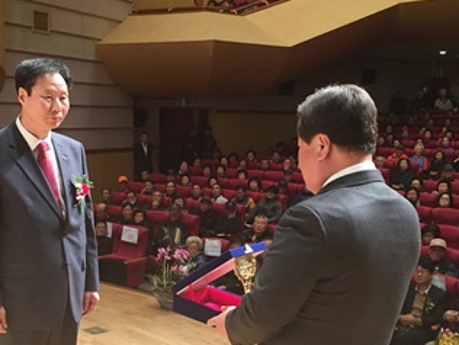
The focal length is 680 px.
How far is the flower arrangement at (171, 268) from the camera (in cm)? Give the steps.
Edge pixels: (167, 246), (167, 289)
True size ≈ 28.3 cm
Size in pixels = 289 - 246 = 43 px
Distance = focal length × true size / size in pixels = 680 × 28.3 / 43 = 447.5 cm
